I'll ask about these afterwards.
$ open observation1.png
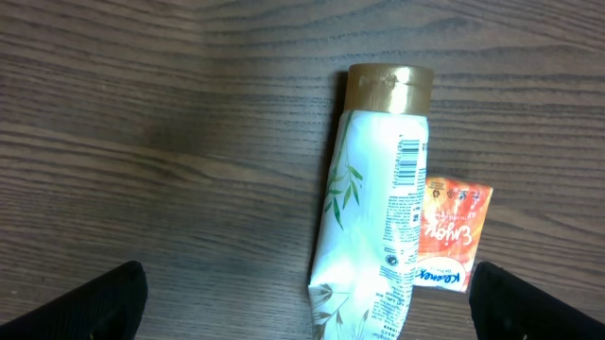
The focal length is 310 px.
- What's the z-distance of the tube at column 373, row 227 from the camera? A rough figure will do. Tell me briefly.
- Roughly 18 cm from the viewpoint.
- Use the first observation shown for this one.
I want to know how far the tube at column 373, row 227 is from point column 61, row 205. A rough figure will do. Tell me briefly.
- Approximately 20 cm.
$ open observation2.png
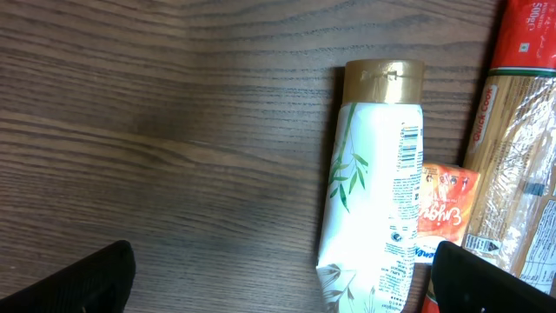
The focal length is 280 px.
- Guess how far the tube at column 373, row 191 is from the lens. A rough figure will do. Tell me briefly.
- About 18 cm.
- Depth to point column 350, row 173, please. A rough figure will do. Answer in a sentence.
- The depth is 18 cm.
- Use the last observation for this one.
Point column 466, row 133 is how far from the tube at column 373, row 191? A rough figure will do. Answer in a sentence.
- That's roughly 11 cm.
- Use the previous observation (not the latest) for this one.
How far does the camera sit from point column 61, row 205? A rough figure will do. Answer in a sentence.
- The camera is 20 cm from point column 61, row 205.
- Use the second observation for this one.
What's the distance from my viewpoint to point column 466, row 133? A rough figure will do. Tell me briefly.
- Depth: 22 cm.
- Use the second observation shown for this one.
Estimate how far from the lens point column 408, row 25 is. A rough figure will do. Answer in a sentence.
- The camera is 20 cm from point column 408, row 25.
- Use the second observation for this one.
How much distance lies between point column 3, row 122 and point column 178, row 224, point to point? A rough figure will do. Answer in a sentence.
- They're about 13 cm apart.
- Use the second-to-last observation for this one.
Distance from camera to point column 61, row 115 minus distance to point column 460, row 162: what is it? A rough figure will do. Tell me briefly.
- Just about -3 cm.
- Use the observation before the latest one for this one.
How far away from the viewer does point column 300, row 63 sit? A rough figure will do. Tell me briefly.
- Close to 20 cm.
